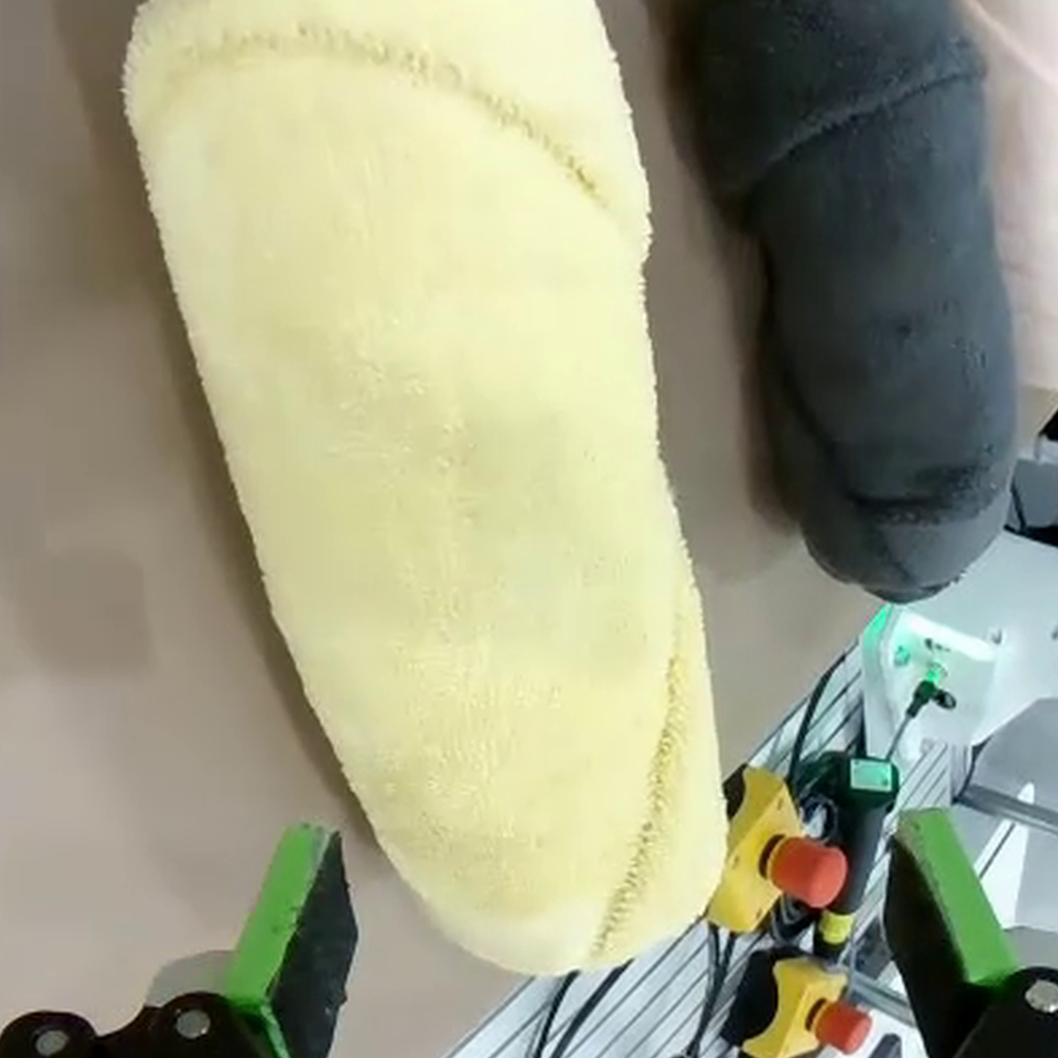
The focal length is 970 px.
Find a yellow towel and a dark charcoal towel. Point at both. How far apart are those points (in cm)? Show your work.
Yellow towel: pixel (380, 114), depth ≈ 11.8 cm
Dark charcoal towel: pixel (841, 119), depth ≈ 21.9 cm
Gap across the image ≈ 10.2 cm
Depth gap = 21.9 - 11.8 = 10.1 cm
Distance = sqrt(gap across the image^2 + depth gap^2) = sqrt(10.2^2 + 10.1^2) = 14.4 cm
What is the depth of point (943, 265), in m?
0.24
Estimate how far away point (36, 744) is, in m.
0.17
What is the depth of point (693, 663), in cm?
19.7
